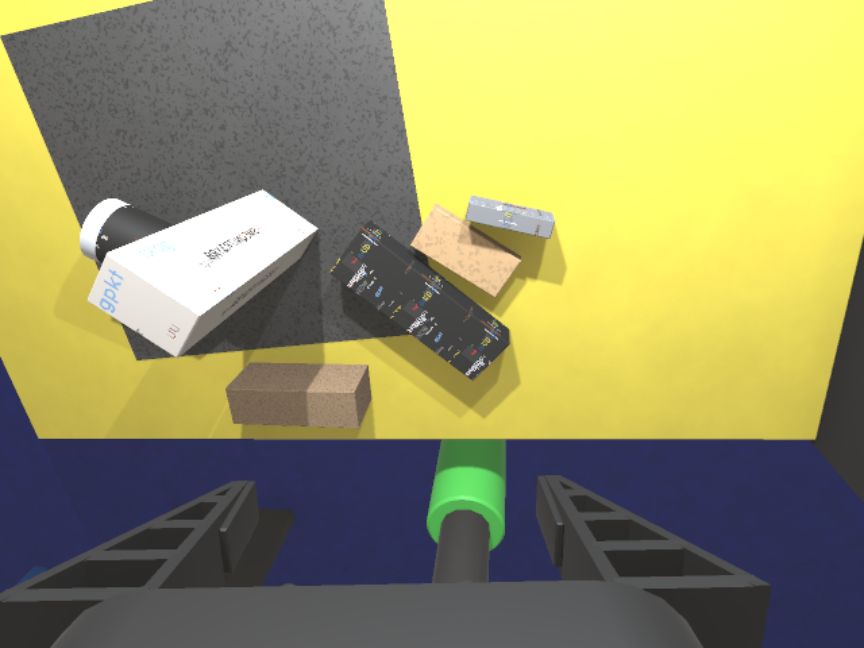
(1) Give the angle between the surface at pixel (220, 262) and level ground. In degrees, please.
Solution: 90 degrees
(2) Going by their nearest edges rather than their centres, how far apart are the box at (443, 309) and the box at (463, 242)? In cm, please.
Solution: 0.9cm
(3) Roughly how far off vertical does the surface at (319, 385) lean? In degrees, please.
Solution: 2 degrees
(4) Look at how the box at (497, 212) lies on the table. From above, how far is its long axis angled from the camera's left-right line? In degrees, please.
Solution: 11 degrees
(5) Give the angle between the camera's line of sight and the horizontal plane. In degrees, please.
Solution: 65 degrees
